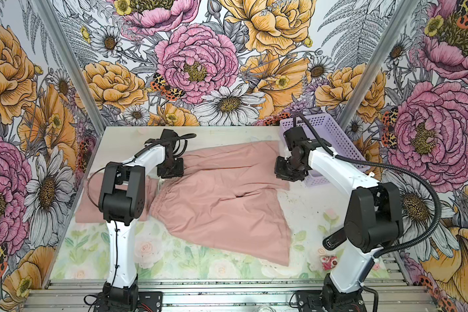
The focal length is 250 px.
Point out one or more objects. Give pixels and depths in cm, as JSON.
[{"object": "aluminium front rail", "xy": [56, 303], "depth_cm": 75.9}]
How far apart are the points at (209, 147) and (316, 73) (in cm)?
56.0
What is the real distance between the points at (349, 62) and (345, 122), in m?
0.318
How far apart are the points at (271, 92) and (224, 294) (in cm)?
82.0
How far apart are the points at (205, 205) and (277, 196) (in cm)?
29.2
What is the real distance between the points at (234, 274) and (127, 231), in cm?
40.9
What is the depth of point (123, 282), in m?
0.638
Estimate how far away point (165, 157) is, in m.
0.794
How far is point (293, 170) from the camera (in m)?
0.804
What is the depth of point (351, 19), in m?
0.889
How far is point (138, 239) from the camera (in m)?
0.892
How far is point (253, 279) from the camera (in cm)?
81.0
